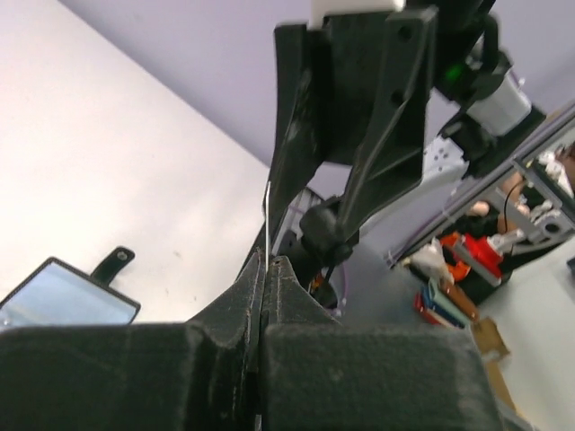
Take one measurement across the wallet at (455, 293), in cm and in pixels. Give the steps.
Real size: about 10.7 cm
Opposite edges: (442, 281), (479, 316)
Apparent size = sqrt((479 - 442)^2 + (316 - 281)^2) = 51 px
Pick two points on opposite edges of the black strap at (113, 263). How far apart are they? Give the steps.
Real size: about 4.7 cm
Opposite edges: (97, 280), (128, 249)
Apparent size = sqrt((128 - 97)^2 + (280 - 249)^2) = 44 px
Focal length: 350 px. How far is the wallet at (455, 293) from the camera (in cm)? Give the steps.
Depth = focal length * real size / apparent size = 350 * 10.7 / 51 = 73.4 cm
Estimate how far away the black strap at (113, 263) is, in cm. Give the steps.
Depth = focal length * real size / apparent size = 350 * 4.7 / 44 = 37.4 cm
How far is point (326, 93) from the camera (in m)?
0.24
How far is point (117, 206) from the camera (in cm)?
45.3
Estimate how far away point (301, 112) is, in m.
0.23
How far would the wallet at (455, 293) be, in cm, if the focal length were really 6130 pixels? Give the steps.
Depth = focal length * real size / apparent size = 6130 * 10.7 / 51 = 1286.1 cm
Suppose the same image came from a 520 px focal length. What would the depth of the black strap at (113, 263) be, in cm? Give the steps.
Depth = focal length * real size / apparent size = 520 * 4.7 / 44 = 55.5 cm
